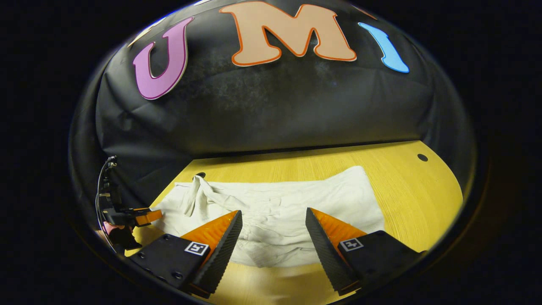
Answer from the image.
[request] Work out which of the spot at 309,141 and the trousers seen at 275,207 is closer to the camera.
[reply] the trousers seen at 275,207
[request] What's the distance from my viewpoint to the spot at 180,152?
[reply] 47.7 cm
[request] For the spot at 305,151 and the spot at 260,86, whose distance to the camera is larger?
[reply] the spot at 305,151
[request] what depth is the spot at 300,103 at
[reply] 34.4 cm
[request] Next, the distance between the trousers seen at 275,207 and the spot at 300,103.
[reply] 30.7 cm
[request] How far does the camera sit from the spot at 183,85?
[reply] 27.8 cm
